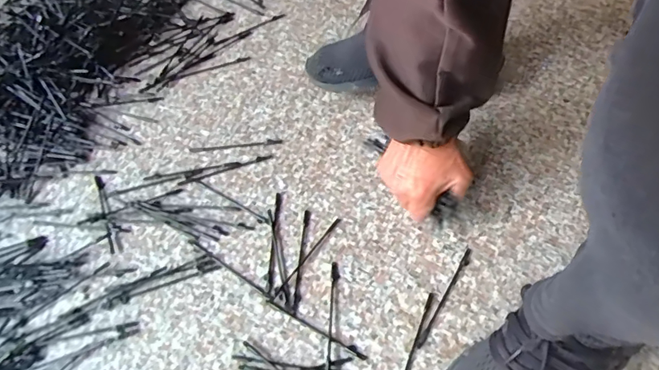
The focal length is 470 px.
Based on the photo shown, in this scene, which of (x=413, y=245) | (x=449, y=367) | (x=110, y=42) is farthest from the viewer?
(x=110, y=42)

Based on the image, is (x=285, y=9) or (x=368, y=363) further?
(x=285, y=9)

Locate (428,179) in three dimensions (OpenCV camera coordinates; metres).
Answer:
(0.099, -0.006, 0.460)

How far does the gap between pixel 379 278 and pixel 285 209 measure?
0.135m

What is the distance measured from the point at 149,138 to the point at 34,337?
0.829 ft

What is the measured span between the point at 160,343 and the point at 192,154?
0.227 m

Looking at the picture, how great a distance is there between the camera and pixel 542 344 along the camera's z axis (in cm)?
36.8

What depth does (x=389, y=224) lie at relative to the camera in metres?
0.526

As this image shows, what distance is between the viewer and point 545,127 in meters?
0.563

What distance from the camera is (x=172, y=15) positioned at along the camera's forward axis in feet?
2.352

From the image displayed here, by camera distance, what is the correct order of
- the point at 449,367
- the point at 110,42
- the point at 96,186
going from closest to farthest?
1. the point at 449,367
2. the point at 96,186
3. the point at 110,42

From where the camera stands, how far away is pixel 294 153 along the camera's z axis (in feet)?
1.921

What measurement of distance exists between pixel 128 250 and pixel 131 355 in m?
0.114

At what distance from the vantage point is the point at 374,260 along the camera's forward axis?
1.663 feet

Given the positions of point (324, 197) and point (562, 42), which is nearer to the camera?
point (324, 197)

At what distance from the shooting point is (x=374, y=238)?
1.705 feet

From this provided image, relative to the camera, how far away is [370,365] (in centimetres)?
45.6

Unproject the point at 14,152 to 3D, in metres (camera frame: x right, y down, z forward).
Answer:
(-0.392, -0.042, 0.606)

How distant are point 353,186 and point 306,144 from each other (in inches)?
3.38

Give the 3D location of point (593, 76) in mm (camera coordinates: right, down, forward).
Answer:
(350, -144, 595)

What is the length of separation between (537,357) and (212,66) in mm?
541

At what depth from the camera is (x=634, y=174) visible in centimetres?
12.5

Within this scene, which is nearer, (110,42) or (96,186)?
(96,186)
